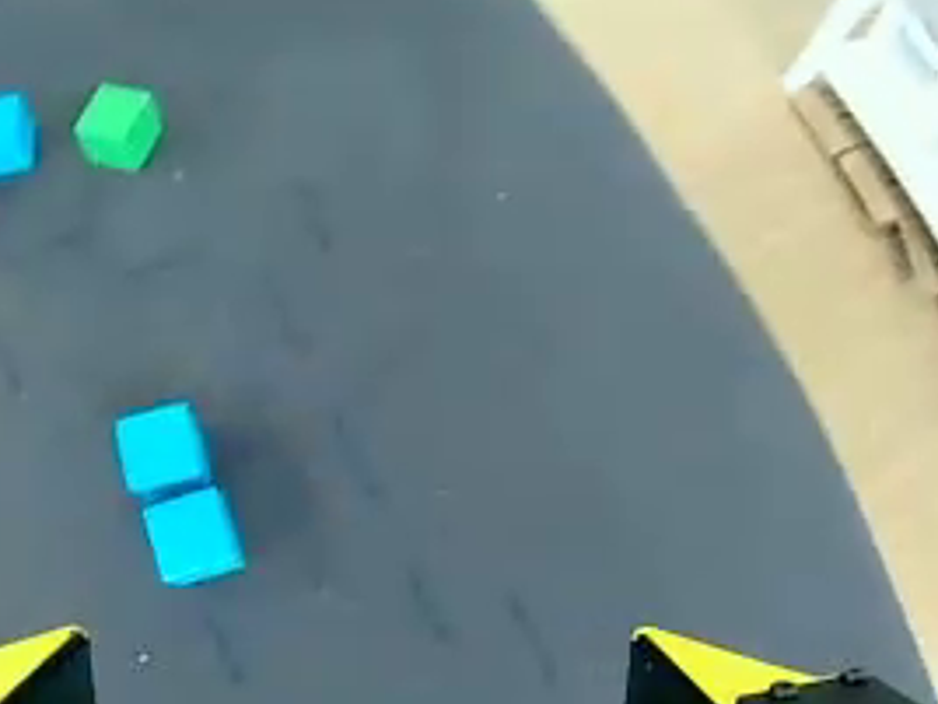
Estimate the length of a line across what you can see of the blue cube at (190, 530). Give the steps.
True span ≈ 3.2 cm
Endpoints: (180, 500), (207, 580)
Apparent span = √((207 − 180)² + (580 − 500)²) = 84 px
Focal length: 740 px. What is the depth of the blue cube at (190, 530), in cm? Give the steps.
Depth = focal length × true span / apparent span = 740 × 3.2 / 84 = 28.2 cm
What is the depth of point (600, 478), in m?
0.32
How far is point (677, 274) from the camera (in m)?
0.35
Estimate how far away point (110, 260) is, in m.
0.34
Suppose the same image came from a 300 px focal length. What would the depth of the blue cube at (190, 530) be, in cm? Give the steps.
Depth = focal length × true span / apparent span = 300 × 3.2 / 84 = 11.4 cm
